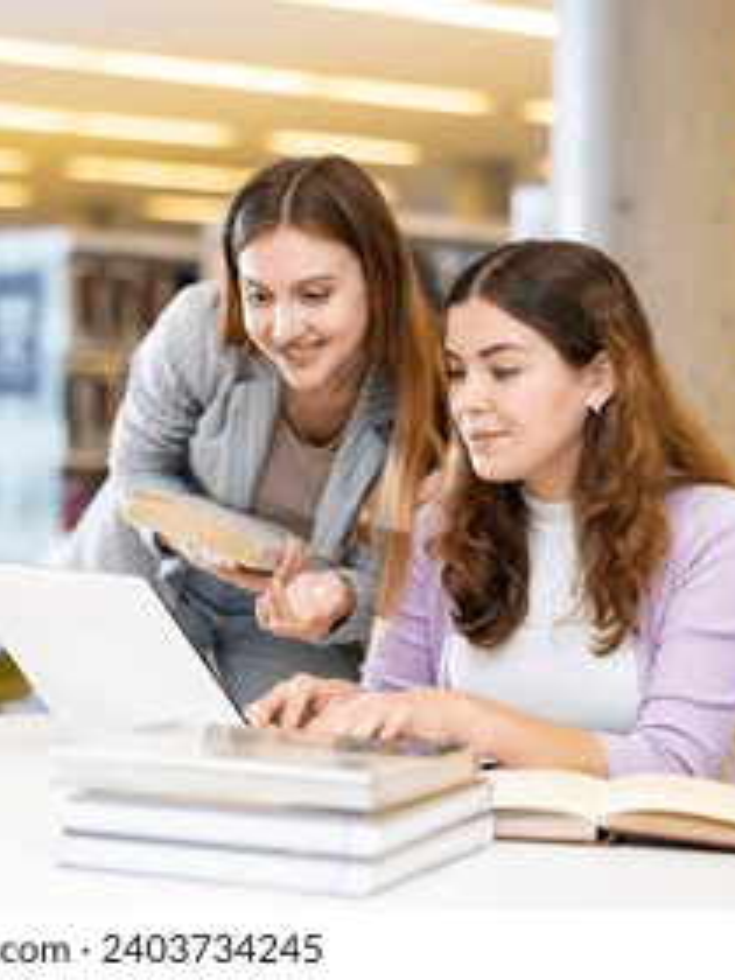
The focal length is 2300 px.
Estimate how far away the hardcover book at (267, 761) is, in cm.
154.7
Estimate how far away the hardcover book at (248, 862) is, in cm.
154.6
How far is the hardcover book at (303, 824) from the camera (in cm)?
154.0
